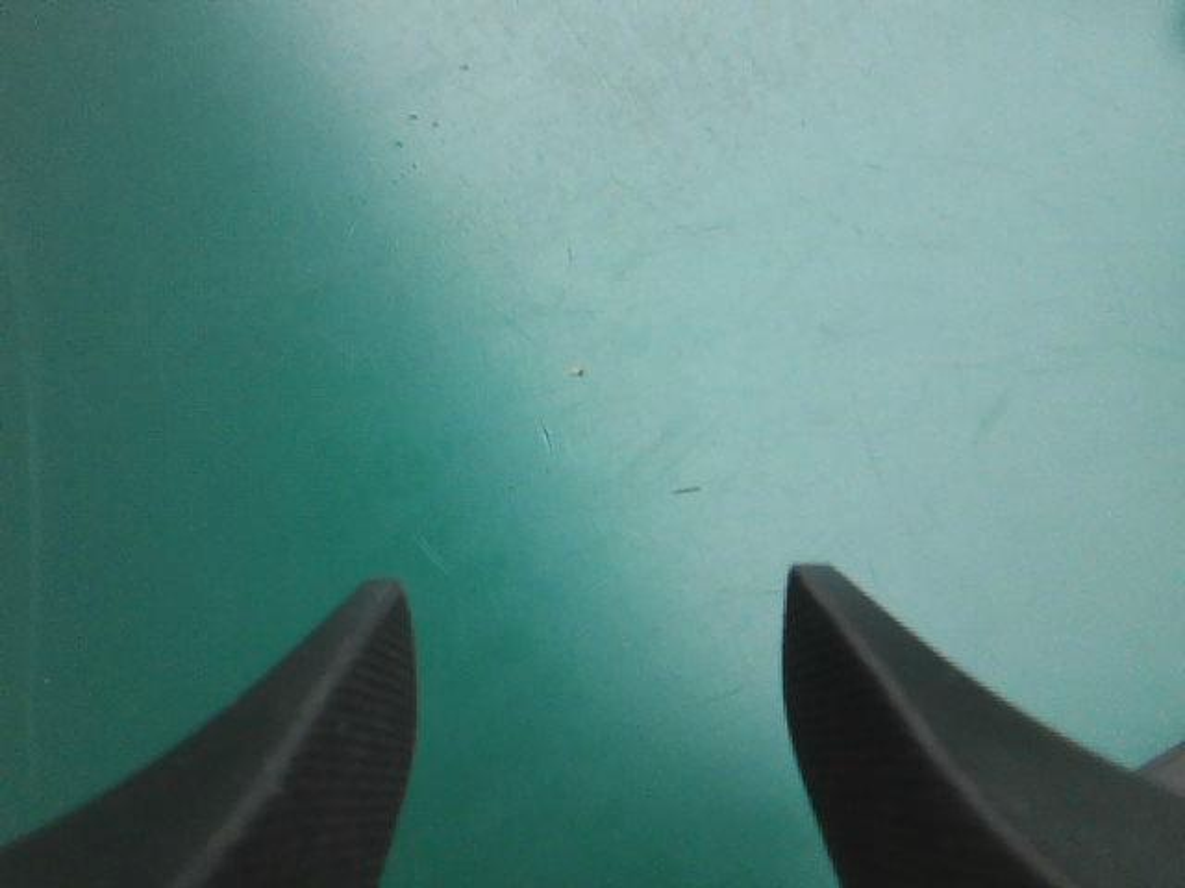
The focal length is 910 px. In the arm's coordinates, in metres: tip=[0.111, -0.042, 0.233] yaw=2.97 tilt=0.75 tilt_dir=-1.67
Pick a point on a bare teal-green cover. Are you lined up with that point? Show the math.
Bare teal-green cover: at (741, 278)
Spot straight below the gripper: (636, 714)
Offset right in the picture ≈ 0.044 m
Offset up in the picture ≈ 0.144 m
Picture right, in the arm's axes = (cos(yaw), sin(yaw)) = (cos(2.97), sin(2.97)) = (-0.985, 0.171)
Picture up, in the arm's axes = (-sin(yaw), cos(yaw)) = (-0.171, -0.985)
Move = offset right × picture right + offset up × picture up = 0.044 × (-0.985, 0.171) + 0.144 × (-0.171, -0.985) = (-0.068, -0.134) m
Goal = tip + move = (0.111, -0.042) + (-0.068, -0.134) = (0.043, -0.176) m
Length of the move = √((-0.068)² + (-0.134)²) = 0.150 m
Lined up (within 0.02 m)? 0.150 ≥ 0.02, so no
